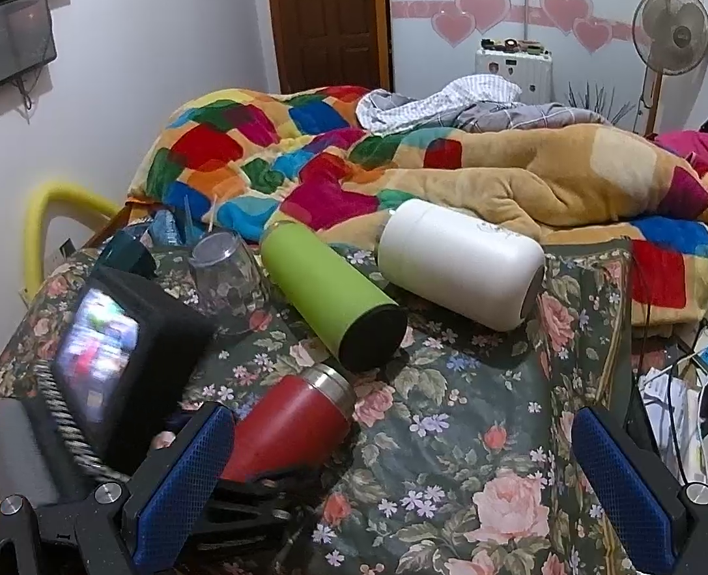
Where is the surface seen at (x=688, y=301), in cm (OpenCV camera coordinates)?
(51.9, 2.0, 47.1)

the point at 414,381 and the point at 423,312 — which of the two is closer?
the point at 414,381

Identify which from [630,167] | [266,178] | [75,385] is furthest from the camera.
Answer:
[266,178]

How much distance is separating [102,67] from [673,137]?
222.8 centimetres

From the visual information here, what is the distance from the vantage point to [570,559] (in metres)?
0.238

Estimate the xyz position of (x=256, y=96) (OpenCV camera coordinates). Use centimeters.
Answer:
(-29.4, -55.1, 105.3)

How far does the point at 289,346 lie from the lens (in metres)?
0.367

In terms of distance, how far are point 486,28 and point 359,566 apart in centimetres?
223.9

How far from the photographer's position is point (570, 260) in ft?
1.439

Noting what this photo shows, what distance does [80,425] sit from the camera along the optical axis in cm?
11.2

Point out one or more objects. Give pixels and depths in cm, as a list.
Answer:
- floral cloth (477, 450): 26.6 cm

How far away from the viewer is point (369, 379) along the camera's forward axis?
32.8 cm

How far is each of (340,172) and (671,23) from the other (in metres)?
1.562

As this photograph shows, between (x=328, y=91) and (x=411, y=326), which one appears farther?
(x=328, y=91)

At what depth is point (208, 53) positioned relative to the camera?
201.2cm

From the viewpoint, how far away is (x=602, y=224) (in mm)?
597

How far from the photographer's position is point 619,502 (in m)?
0.073

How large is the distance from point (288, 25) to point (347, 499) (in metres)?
3.051
